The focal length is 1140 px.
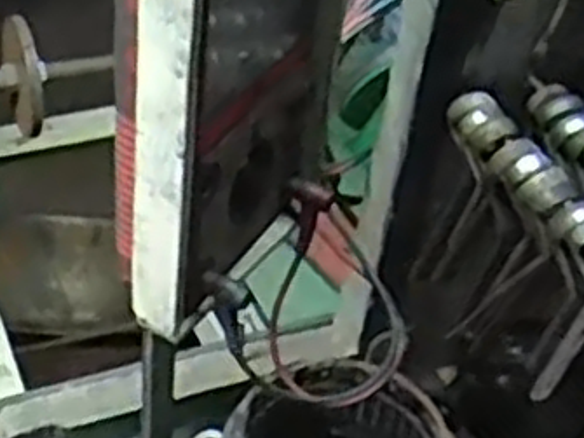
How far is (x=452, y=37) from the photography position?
0.577 metres

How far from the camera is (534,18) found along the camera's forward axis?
0.572 m

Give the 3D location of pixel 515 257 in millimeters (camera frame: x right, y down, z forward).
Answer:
(112, 19, 598)

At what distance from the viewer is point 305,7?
487 millimetres

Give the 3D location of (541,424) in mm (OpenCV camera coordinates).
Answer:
(138, 115, 664)

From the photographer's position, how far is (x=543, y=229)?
0.551 m

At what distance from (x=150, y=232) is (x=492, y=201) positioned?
0.675ft

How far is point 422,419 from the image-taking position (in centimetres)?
62.9

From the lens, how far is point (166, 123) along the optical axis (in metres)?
0.415

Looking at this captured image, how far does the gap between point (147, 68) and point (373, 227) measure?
0.914 feet

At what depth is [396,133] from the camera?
2.018 feet

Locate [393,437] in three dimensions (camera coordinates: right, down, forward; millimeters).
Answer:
(56, 124, 666)

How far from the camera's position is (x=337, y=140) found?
1.058 meters

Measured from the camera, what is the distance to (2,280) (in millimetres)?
2038
